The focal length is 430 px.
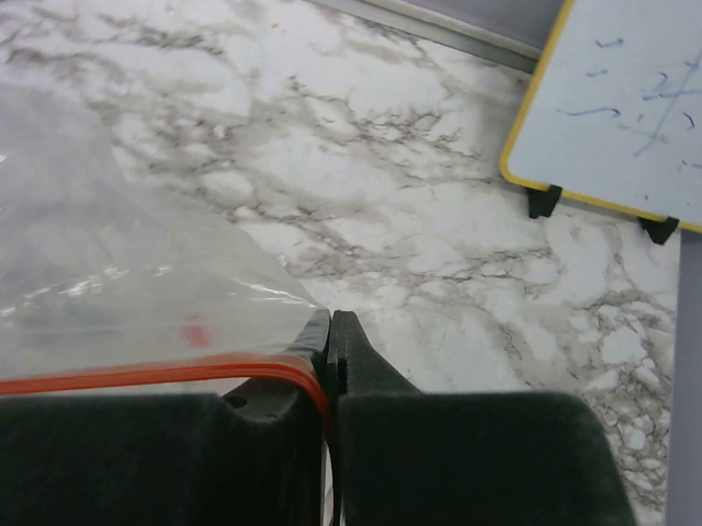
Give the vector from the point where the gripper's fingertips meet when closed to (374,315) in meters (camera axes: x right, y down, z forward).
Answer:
(0.026, 0.027, 0.241)

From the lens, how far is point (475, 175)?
42.9 cm

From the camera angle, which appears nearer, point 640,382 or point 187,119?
point 187,119

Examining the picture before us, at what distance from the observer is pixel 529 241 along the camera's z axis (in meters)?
0.438

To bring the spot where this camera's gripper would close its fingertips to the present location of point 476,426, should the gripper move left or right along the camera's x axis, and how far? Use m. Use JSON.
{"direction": "right", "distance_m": 0.016}

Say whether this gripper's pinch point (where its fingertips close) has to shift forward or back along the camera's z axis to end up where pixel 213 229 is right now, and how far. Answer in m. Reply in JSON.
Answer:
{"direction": "forward", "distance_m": 0.213}

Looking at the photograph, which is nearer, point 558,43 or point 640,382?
point 558,43

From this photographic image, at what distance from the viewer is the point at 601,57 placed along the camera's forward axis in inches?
14.43

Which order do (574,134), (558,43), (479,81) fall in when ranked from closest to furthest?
(558,43), (574,134), (479,81)

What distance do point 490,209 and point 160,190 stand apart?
30.5 cm

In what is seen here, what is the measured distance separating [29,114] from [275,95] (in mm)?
195

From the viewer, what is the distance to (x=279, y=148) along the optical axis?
15.02 inches

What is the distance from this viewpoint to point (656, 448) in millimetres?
456

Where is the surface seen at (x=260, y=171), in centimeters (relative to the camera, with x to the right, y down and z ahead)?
(-8.1, -8.1, 37.6)

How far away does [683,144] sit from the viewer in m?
0.413

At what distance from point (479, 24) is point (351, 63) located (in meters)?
0.149

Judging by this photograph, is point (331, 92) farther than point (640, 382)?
No

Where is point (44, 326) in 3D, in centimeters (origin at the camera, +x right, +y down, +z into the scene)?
(-23.6, 4.7, 32.7)

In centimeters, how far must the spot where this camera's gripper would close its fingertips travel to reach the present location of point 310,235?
23.9

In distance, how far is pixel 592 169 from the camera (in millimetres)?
412

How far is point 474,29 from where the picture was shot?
1.454ft

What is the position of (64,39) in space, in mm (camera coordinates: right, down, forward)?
(-234, -182, 345)

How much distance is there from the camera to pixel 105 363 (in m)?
0.336

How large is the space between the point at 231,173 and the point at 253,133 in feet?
0.137

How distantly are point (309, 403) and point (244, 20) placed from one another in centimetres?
40.1

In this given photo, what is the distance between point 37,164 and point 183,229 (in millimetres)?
118

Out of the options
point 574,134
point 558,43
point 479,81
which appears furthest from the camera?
point 479,81
